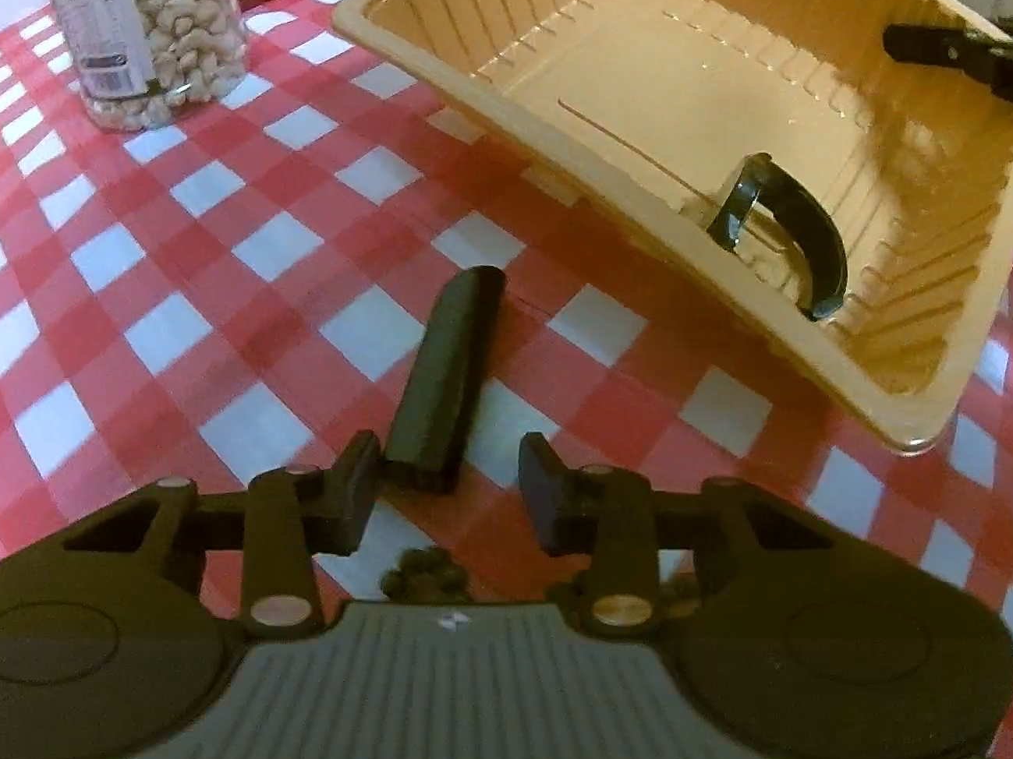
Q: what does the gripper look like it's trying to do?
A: it looks like it's reaching to pick up the dark stick-like object on the tablecloth, maybe to put it in the yellow tray.
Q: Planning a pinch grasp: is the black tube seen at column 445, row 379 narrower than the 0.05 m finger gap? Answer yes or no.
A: yes
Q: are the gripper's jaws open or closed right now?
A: the jaws are open.
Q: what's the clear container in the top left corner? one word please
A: jar
